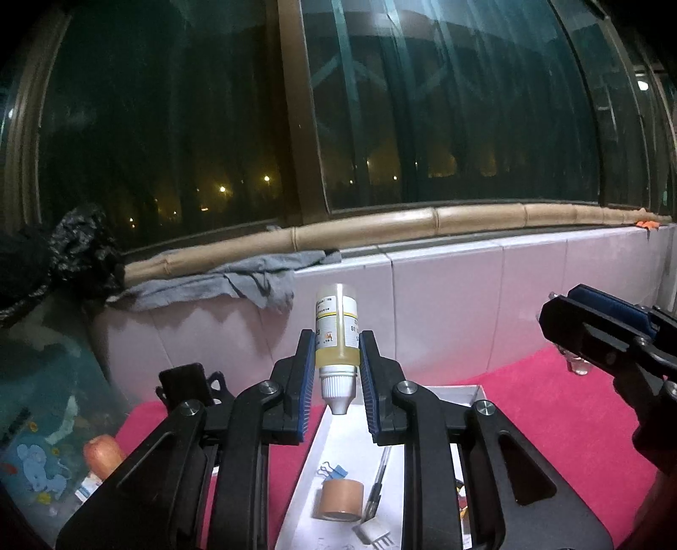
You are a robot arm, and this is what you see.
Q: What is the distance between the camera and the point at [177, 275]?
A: 35.4 cm
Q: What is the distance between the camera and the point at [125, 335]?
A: 35.5 cm
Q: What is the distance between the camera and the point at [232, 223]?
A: 46.1 cm
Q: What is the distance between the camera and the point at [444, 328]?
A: 39.0 cm
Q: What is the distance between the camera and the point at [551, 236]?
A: 37.9 cm
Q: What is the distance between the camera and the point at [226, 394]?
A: 35.2 cm
